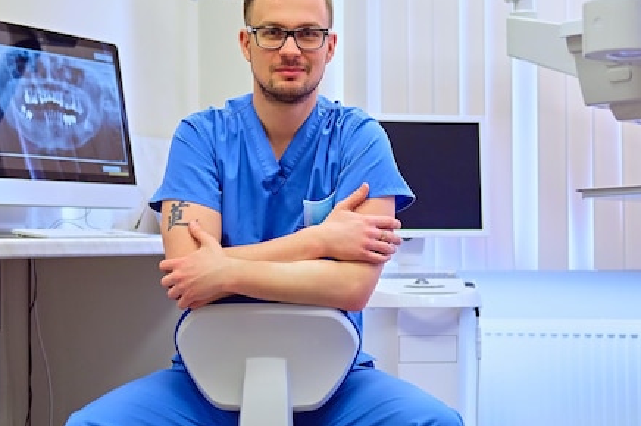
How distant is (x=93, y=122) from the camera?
2.32 m

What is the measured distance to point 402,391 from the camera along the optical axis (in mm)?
1505

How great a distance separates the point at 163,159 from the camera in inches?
115

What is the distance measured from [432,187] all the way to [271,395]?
1363 millimetres

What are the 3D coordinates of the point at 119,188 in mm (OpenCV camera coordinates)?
(-485, -59, 2348)

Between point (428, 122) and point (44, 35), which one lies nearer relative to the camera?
point (44, 35)

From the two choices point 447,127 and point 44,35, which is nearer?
point 44,35

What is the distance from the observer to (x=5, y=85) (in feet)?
6.83

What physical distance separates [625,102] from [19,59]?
1436 mm

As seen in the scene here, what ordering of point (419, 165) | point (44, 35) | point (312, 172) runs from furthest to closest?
1. point (419, 165)
2. point (44, 35)
3. point (312, 172)

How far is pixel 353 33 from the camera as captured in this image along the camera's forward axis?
305 centimetres

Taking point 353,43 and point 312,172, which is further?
point 353,43

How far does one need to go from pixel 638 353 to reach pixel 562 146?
0.64 meters

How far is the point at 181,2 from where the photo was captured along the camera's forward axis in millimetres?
3069

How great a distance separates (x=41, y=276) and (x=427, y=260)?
1132 millimetres

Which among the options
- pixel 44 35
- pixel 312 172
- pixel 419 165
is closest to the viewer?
pixel 312 172

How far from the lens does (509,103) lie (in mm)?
2973

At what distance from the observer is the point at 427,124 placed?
2643 mm

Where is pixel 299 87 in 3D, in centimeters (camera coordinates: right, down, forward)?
(-4, -22, 167)

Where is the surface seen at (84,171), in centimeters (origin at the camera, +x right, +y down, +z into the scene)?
(-55, -10, 227)

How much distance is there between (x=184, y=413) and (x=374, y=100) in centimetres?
175

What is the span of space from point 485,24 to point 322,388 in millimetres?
1855

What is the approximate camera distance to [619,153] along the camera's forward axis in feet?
9.58
